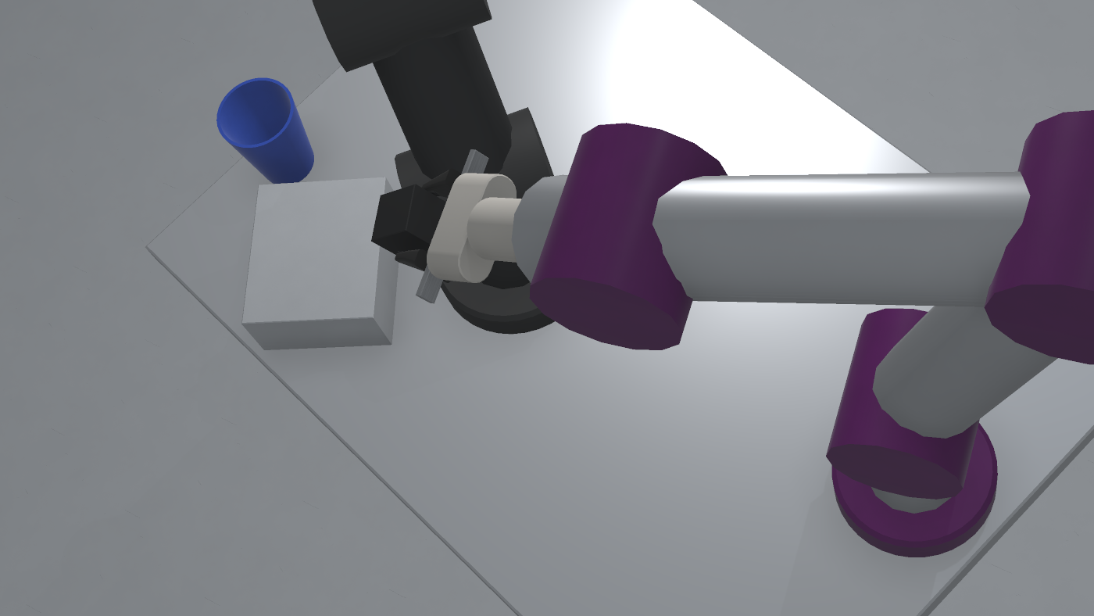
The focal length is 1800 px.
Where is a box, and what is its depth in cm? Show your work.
Pixel: (319, 266)
Edge pixels: (315, 181), (322, 347)
Span in the image = √((322 - 315)² + (347 - 181)²) = 166 px
Real span ≈ 15.1 cm
Distance from the camera = focal length · real span / span in the image = 1800 · 15.1 / 166 = 163.7 cm
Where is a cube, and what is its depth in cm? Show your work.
Pixel: (407, 219)
Edge pixels: (393, 252), (418, 185)
Span in the image = √((418 - 393)² + (252 - 185)²) = 72 px
Real span ≈ 5.3 cm
Distance from the camera = focal length · real span / span in the image = 1800 · 5.3 / 72 = 132.5 cm
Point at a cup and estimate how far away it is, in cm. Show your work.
Pixel: (260, 122)
Edge pixels: (243, 82), (282, 183)
Span in the image = √((282 - 243)² + (183 - 82)²) = 108 px
Real span ≈ 10.1 cm
Distance from the camera = focal length · real span / span in the image = 1800 · 10.1 / 108 = 168.3 cm
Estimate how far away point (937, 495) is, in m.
1.317
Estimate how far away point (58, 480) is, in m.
2.353
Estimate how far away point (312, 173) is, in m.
1.715
